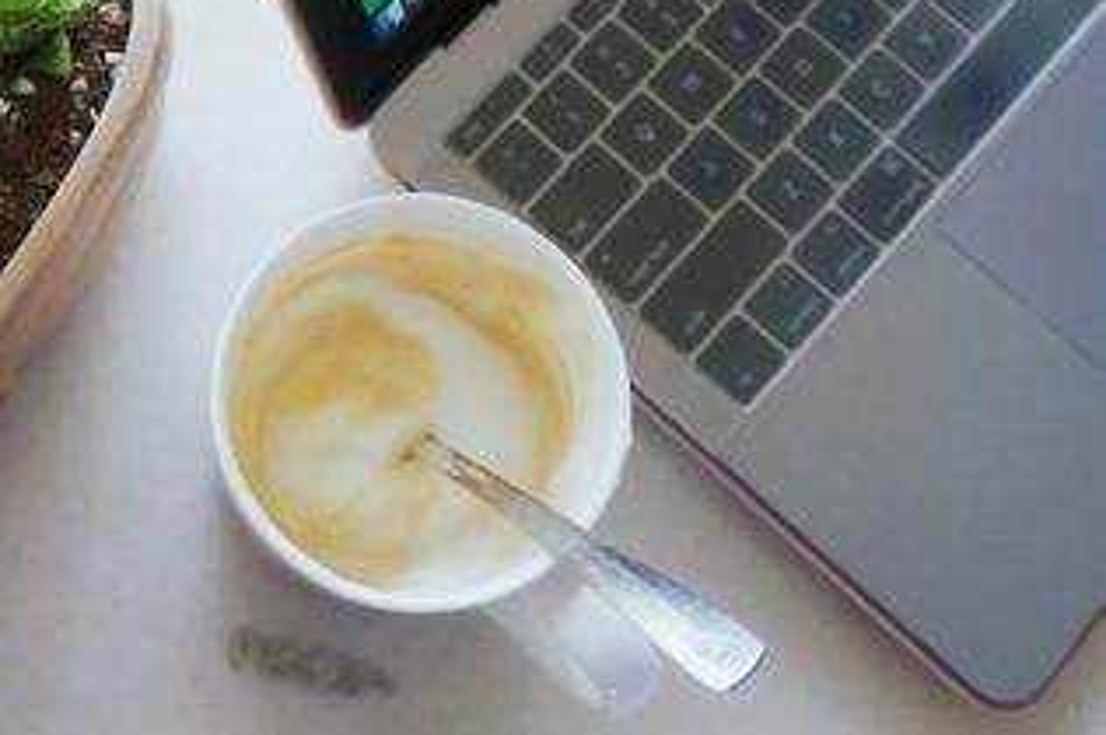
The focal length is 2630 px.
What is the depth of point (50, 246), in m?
0.596
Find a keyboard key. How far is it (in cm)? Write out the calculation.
Position in the image: (712, 278)
Endpoints: (663, 334), (764, 222)
Size in pixels = sqrt((764 - 663)^2 + (334 - 222)^2) = 151 px
Actual size ≈ 3.7 cm
Distance from the camera = focal length * actual size / size in pixels = 2630 * 3.7 / 151 = 64.4 cm
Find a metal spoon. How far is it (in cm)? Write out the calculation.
Position in the image: (617, 579)
Endpoints: (421, 442), (750, 673)
Size in pixels = sqrt((750 - 421)^2 + (673 - 442)^2) = 402 px
Actual size ≈ 8.3 cm
Distance from the camera = focal length * actual size / size in pixels = 2630 * 8.3 / 402 = 54.3 cm
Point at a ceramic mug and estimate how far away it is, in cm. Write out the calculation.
Position in the image: (453, 379)
Endpoints: (302, 229), (624, 712)
Size in pixels = sqrt((624 - 302)^2 + (712 - 229)^2) = 580 px
Actual size ≈ 13.6 cm
Distance from the camera = focal length * actual size / size in pixels = 2630 * 13.6 / 580 = 61.7 cm
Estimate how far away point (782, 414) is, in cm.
63.0
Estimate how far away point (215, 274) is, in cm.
67.1
